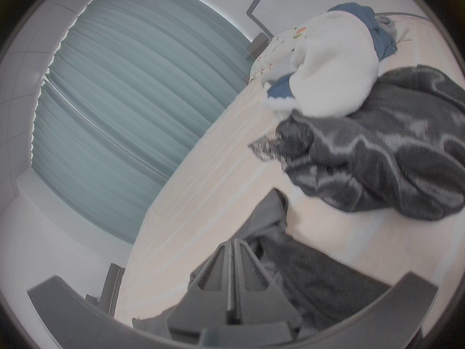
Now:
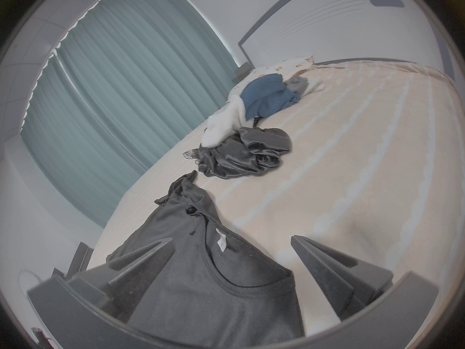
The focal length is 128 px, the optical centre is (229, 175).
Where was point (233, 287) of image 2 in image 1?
out of view
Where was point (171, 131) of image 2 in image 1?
[187, 129]
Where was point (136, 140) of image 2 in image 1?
[148, 146]
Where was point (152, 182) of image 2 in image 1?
[172, 199]
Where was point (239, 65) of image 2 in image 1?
[251, 39]
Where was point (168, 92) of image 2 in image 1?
[175, 85]
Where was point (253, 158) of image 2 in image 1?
out of view
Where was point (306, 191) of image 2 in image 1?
out of view
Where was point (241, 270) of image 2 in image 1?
out of view
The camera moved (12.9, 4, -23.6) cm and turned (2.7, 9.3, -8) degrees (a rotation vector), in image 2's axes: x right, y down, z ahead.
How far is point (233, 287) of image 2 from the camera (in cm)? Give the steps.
Match in image 1: out of view, so can't triangulate
Depth ≈ 11.1 cm
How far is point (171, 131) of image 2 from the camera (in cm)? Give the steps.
Match in image 1: (187, 129)
Lens distortion: too large to triangulate
Depth ≈ 139.3 cm
